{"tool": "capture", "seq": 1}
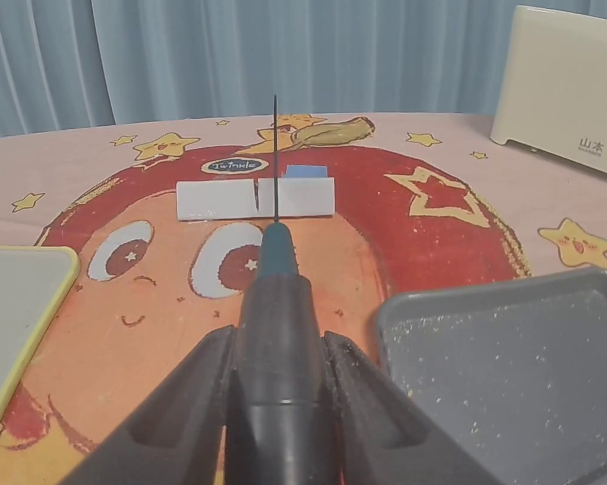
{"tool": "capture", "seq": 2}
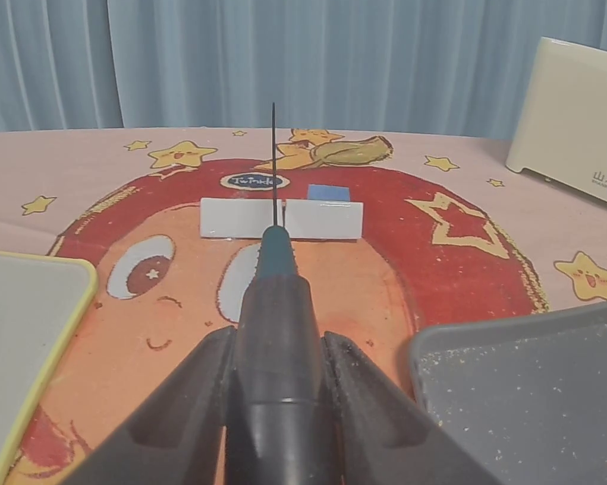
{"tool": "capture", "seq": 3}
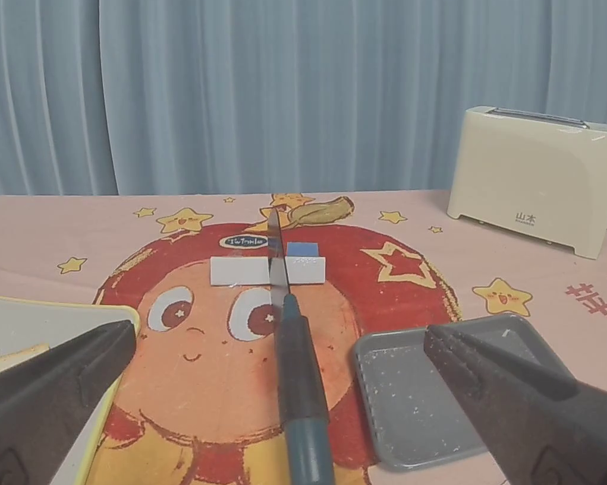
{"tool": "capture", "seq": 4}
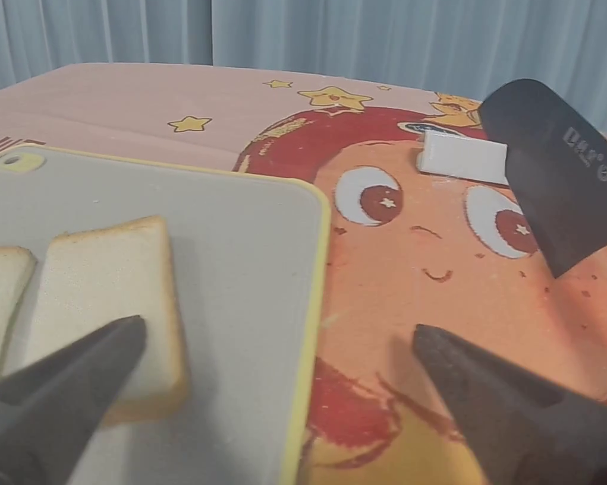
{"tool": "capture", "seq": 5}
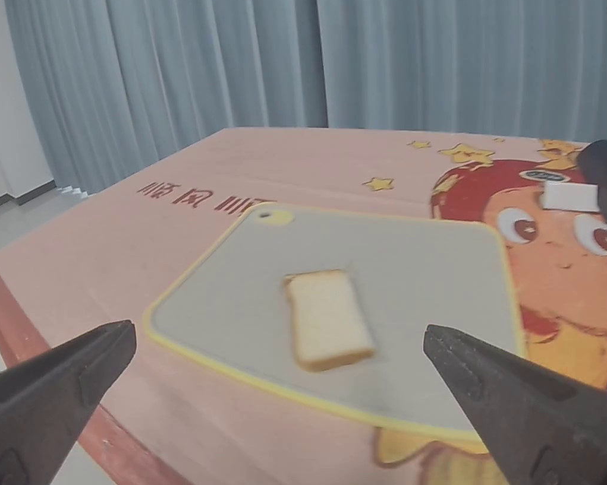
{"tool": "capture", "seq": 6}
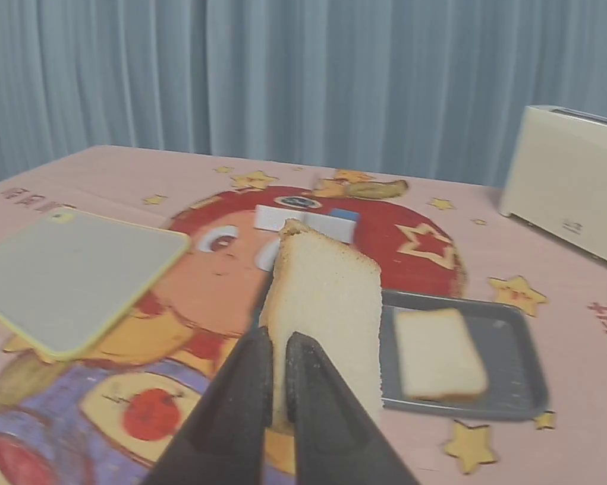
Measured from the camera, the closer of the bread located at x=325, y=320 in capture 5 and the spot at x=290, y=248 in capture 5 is the bread located at x=325, y=320 in capture 5.
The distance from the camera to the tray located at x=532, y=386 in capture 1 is 11.6 centimeters.
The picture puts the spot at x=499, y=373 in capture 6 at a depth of 20.1 centimeters.
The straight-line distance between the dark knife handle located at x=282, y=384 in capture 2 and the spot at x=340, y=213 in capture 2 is 15.8 centimeters.
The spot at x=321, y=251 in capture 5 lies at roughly 27.1 centimeters from the camera.
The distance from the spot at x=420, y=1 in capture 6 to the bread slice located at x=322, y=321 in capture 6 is 99.8 centimeters.
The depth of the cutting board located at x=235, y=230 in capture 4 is 14.2 centimeters.
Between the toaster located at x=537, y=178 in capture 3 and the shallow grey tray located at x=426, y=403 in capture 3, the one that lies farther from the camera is the toaster.
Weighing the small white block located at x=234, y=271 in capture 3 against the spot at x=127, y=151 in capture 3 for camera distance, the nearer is the small white block located at x=234, y=271 in capture 3.
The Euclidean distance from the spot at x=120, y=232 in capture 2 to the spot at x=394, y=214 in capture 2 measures 21.8 centimeters.
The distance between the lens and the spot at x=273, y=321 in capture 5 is 21.5 centimeters.
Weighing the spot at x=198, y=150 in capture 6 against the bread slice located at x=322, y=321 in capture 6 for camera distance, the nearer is the bread slice located at x=322, y=321 in capture 6.
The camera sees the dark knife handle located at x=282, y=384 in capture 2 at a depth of 6.7 centimeters.
